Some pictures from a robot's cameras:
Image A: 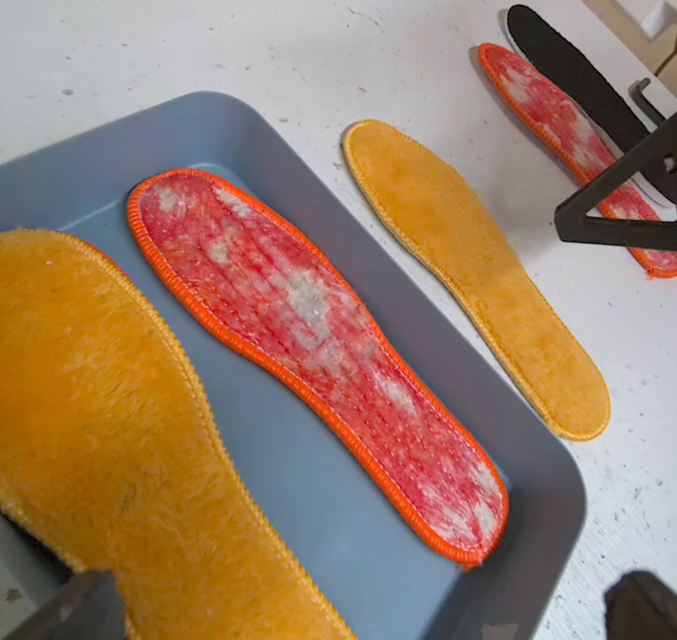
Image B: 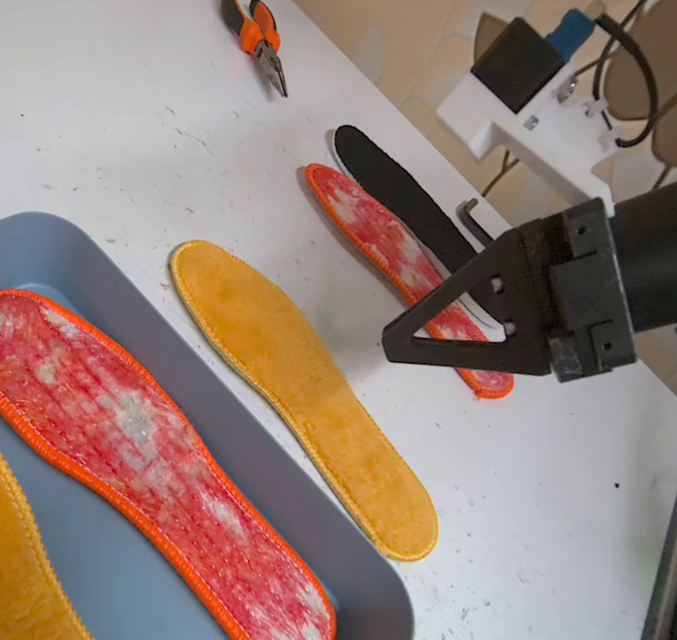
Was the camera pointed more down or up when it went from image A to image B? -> Up.
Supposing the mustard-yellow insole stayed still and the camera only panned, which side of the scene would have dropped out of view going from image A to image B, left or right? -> Left.
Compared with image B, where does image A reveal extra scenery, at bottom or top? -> Bottom.
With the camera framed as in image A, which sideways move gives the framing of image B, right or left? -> Right.
